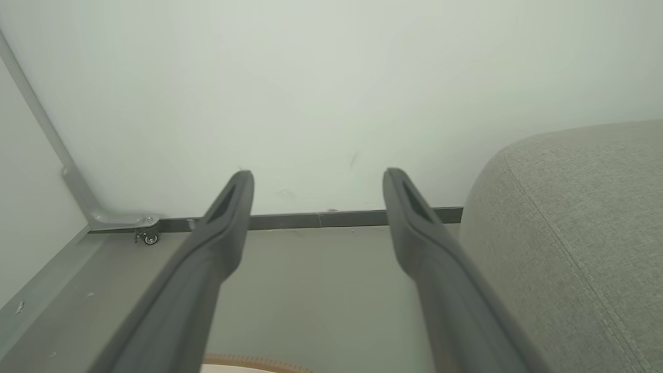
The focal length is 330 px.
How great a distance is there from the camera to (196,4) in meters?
0.616

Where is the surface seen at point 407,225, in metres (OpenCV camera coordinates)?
(0.020, 0.010, 0.086)

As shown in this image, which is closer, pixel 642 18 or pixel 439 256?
pixel 439 256

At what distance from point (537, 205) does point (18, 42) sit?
105.7 cm

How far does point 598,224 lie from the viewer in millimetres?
285

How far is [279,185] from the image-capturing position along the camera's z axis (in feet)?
2.697

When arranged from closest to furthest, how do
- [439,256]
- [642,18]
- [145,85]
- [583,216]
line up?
[439,256], [583,216], [642,18], [145,85]

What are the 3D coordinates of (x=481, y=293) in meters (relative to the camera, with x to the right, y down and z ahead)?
(0.031, 0.022, 0.069)

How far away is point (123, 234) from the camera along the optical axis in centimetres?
94.8

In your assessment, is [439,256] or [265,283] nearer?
[439,256]

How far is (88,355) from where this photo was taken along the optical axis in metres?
0.598

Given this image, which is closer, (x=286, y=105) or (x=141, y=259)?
(x=286, y=105)

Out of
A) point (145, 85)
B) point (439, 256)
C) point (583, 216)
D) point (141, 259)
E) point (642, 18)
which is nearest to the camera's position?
point (439, 256)

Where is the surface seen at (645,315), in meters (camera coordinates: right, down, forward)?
(0.208, 0.085, 0.223)

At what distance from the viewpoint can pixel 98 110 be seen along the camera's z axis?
0.760 m

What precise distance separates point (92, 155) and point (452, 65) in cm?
90.3

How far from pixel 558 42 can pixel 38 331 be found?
1.220 metres

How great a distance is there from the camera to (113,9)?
63.3 centimetres

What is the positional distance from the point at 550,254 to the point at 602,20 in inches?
19.60

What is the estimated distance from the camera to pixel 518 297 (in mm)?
326

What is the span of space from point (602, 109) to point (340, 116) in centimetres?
49.2

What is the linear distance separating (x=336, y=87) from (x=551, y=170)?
0.425m

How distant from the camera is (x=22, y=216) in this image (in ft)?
2.290
